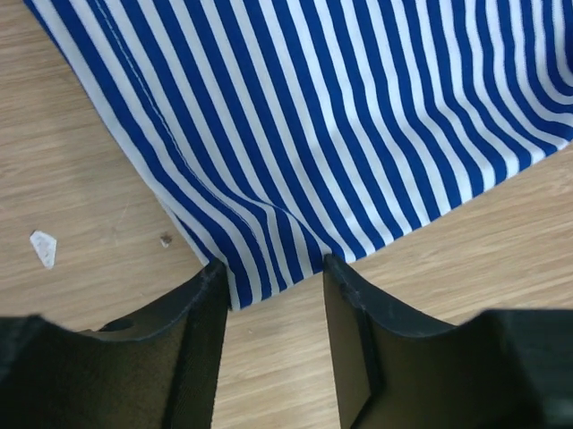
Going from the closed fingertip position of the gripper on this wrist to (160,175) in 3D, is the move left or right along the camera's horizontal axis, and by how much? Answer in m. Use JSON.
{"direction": "left", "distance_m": 0.045}

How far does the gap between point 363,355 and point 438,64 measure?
12.0cm

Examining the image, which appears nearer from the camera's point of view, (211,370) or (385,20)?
(211,370)

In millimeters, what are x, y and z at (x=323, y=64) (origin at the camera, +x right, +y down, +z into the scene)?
(14, -58, 133)

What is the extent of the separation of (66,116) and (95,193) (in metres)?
0.030

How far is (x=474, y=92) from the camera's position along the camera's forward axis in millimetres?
149

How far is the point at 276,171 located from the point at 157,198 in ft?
0.159

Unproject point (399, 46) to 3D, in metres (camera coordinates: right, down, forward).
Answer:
(0.044, -0.067, 0.136)

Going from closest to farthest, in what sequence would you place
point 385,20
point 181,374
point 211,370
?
point 181,374 → point 211,370 → point 385,20

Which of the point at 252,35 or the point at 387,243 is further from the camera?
the point at 387,243

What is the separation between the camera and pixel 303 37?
5.09 inches

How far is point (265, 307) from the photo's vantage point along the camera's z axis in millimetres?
167

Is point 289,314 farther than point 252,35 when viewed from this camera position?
Yes

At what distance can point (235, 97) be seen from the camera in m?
0.132

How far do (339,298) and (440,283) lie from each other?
0.095 m

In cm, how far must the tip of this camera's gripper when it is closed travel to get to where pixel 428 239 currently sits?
7.6

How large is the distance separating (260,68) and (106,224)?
8.6 centimetres

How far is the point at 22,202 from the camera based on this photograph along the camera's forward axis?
13.3 centimetres

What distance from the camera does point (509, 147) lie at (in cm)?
14.8

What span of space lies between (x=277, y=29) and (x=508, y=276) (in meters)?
0.170

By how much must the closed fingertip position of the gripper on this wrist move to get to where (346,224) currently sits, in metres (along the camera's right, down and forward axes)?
(0.029, -0.015, 0.002)

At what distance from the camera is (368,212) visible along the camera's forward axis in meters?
0.151

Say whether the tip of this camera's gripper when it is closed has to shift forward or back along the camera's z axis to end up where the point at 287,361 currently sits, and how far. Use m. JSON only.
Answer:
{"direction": "forward", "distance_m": 0.031}

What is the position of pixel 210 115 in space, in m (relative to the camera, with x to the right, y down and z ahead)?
(-0.029, -0.038, 0.132)

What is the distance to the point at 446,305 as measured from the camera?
0.614 feet

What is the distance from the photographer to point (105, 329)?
71 millimetres

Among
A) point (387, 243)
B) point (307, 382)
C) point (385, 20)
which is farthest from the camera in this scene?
point (307, 382)
